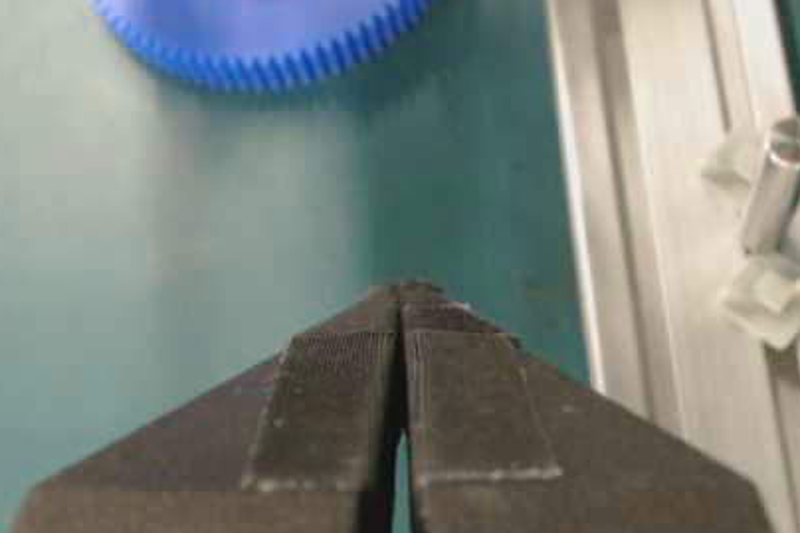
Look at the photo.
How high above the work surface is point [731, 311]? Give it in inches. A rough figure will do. 1 in
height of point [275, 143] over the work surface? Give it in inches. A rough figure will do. 0 in
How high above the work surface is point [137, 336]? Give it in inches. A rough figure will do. 0 in
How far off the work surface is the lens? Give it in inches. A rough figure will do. 13 in
